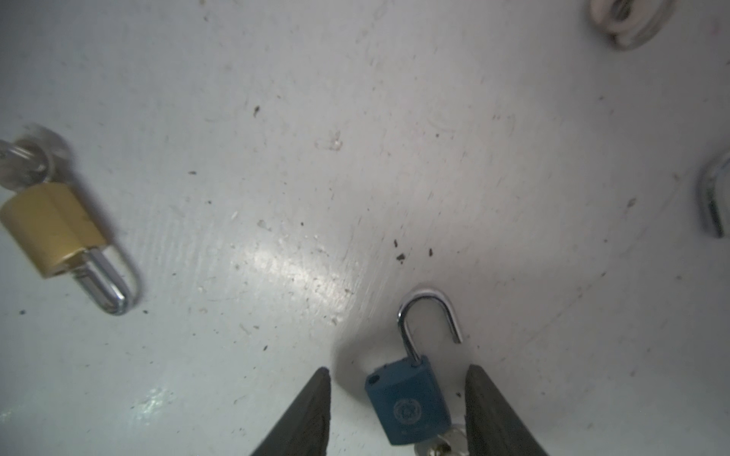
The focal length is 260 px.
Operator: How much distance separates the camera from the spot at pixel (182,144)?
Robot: 3.5 in
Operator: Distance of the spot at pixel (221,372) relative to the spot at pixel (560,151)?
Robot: 5.9 in
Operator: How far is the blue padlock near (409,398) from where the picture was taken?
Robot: 3.4 in
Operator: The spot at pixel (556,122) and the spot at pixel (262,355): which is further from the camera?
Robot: the spot at pixel (262,355)
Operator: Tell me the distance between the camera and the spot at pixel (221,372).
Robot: 4.2 in
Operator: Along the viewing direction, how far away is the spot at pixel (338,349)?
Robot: 3.9 in
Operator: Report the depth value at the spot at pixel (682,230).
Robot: 3.1 in
